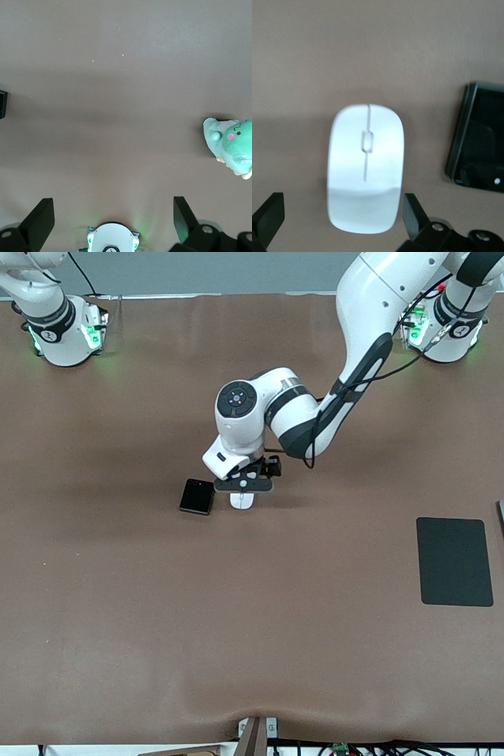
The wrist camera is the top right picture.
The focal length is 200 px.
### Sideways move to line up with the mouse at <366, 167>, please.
right 1.8 cm

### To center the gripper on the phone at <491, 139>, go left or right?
right

